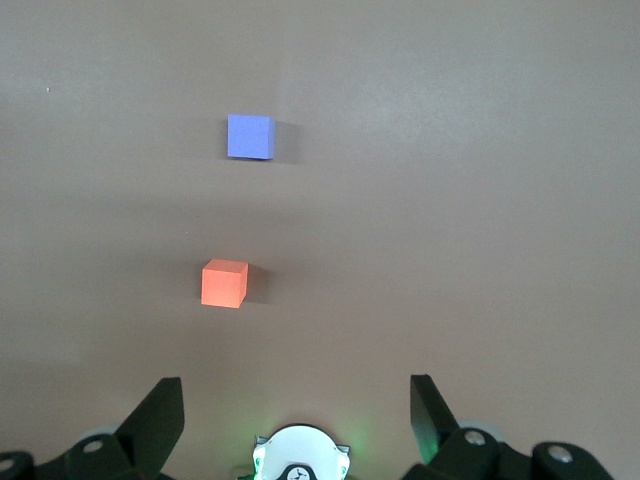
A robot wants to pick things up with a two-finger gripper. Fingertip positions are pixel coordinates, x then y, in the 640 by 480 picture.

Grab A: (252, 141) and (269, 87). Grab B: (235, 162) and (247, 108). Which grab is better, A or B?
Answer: B

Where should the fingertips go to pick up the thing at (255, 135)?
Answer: [[250, 163], [255, 110]]

